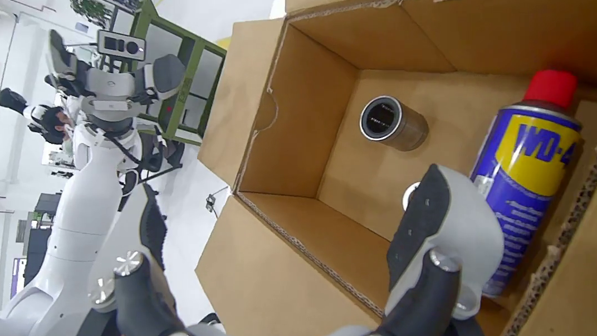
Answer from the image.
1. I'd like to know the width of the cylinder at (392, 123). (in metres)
0.047 metres
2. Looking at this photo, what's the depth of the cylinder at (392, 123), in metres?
0.283 metres
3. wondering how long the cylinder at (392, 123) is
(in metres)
0.086 metres
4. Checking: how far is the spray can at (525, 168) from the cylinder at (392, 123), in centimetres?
12.5 centimetres
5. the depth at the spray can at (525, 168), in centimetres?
19.3 centimetres
